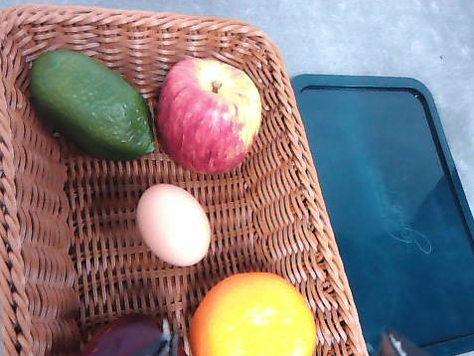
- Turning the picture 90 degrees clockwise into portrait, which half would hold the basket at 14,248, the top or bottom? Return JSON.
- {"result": "top"}
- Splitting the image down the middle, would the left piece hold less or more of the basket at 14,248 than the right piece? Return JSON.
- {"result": "more"}
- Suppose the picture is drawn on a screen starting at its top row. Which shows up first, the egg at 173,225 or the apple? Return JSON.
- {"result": "the apple"}
